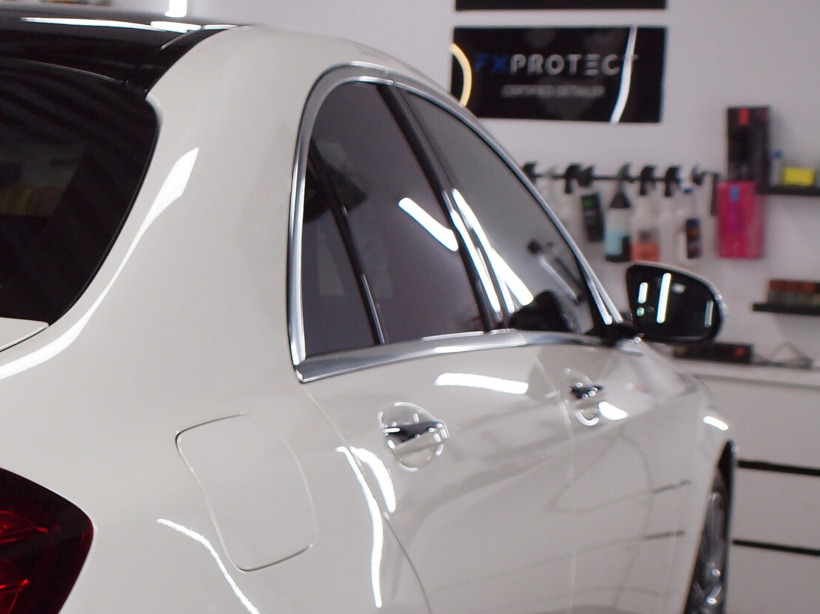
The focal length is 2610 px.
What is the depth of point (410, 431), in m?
3.049
